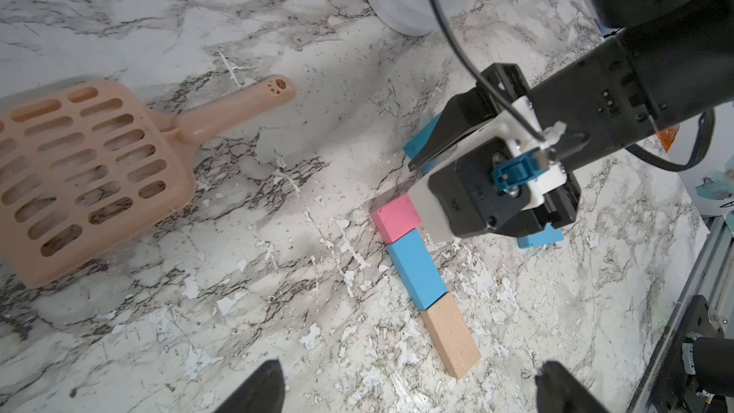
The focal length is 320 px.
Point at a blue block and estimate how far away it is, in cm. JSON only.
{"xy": [409, 253], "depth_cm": 27.1}
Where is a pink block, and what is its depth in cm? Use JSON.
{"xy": [396, 219], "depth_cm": 27.4}
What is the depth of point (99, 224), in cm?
18.0
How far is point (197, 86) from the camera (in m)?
0.24
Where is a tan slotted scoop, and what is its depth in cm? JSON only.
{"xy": [70, 171], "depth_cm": 18.1}
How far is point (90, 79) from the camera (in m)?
0.21
